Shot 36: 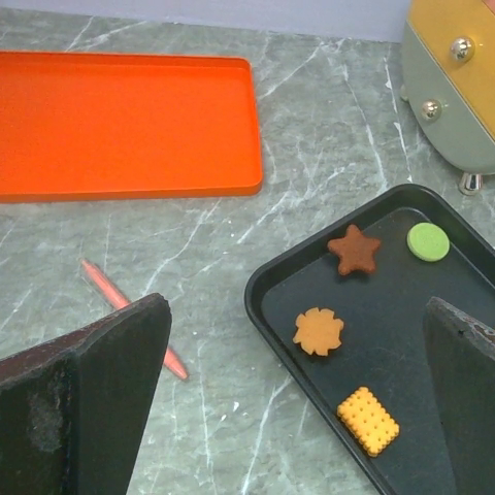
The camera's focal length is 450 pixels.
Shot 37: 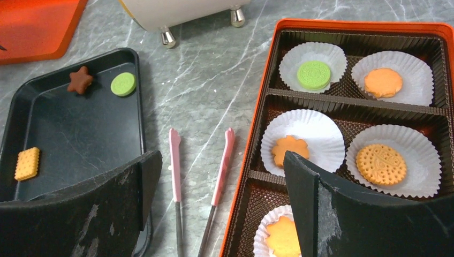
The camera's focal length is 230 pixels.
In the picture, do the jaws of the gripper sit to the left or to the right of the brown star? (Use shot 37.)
right
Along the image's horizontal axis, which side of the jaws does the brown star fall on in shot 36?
right
